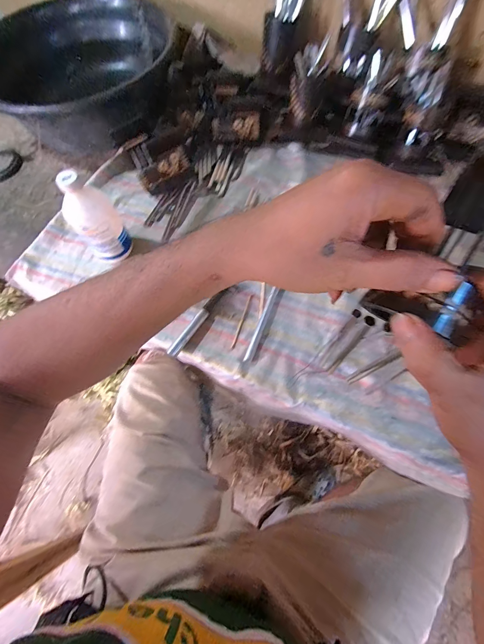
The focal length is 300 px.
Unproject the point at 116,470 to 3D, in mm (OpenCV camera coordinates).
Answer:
(-194, 230, 455)

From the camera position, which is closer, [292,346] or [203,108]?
[292,346]

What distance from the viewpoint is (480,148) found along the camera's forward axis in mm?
569

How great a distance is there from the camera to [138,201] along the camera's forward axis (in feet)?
2.037

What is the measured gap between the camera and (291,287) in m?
0.185

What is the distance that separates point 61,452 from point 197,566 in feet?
2.558

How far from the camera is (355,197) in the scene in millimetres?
152

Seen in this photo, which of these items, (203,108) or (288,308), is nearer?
(288,308)

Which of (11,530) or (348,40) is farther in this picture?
(11,530)

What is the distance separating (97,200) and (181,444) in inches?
16.04

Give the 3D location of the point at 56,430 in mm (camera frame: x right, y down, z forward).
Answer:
(-606, 355, 964)

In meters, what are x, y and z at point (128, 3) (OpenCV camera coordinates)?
(-0.253, -0.714, 0.661)

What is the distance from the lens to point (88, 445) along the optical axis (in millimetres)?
950

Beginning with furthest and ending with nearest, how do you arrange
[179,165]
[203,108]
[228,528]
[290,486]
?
[290,486]
[203,108]
[179,165]
[228,528]

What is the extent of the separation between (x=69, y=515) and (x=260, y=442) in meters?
0.599

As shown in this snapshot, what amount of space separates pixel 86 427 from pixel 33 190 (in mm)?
720

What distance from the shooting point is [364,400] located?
0.439 m

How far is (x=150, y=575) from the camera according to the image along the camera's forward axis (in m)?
0.378

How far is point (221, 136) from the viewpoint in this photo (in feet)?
2.043

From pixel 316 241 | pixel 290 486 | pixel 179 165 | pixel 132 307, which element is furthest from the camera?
pixel 290 486

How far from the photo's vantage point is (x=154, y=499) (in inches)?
17.22

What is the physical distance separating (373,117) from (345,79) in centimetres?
13.2

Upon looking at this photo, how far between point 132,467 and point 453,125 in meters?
0.833
